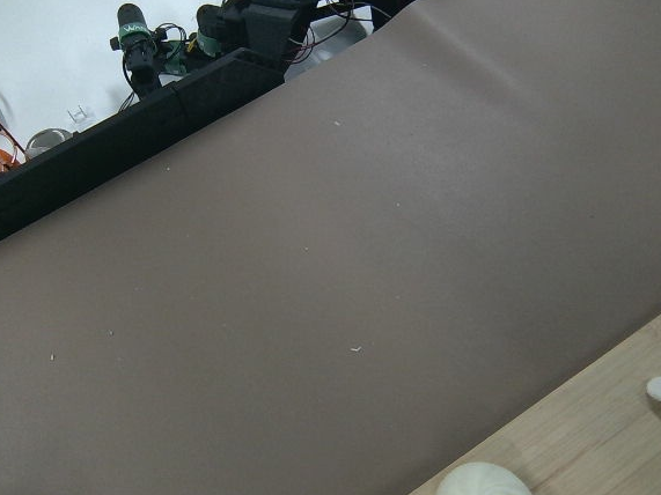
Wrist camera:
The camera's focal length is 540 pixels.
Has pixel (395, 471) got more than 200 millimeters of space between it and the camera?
yes
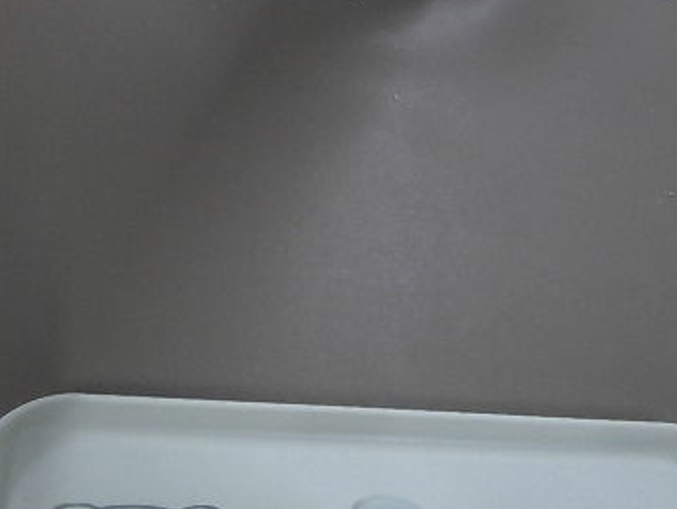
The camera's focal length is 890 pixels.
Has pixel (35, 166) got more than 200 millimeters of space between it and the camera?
yes
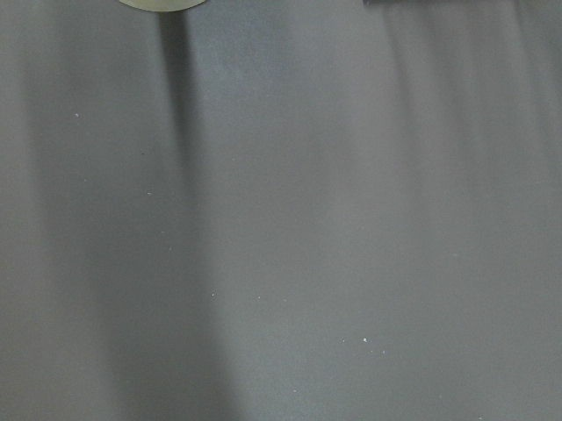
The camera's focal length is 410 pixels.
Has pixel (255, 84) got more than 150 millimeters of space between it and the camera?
yes
